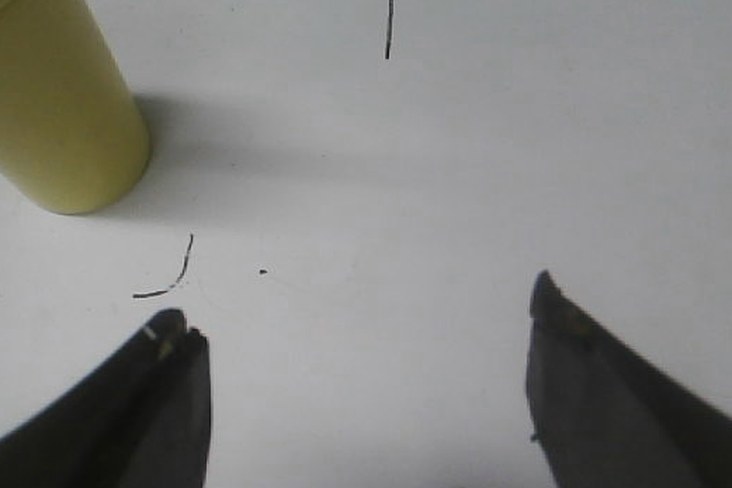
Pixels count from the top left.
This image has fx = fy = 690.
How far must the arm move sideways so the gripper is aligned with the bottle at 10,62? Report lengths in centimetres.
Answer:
left 10.6 centimetres
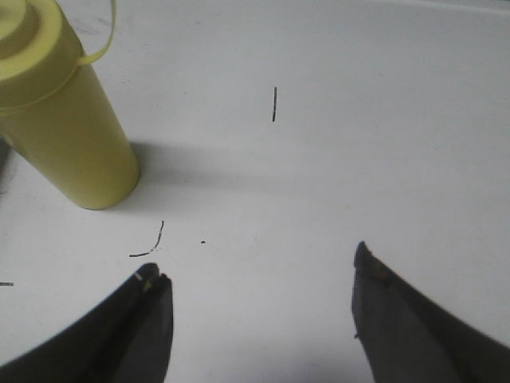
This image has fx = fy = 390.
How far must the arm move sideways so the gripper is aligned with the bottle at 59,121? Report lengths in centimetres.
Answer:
left 10.5 centimetres
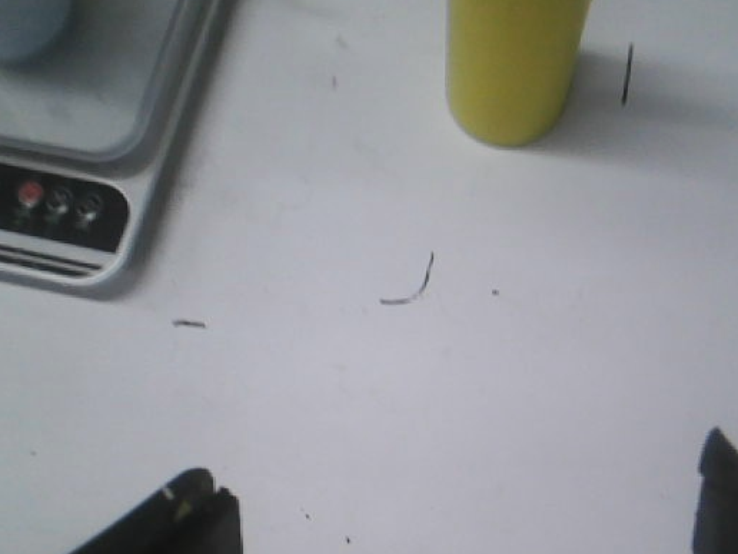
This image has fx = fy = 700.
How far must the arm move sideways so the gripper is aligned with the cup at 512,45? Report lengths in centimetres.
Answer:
right 2.3 centimetres
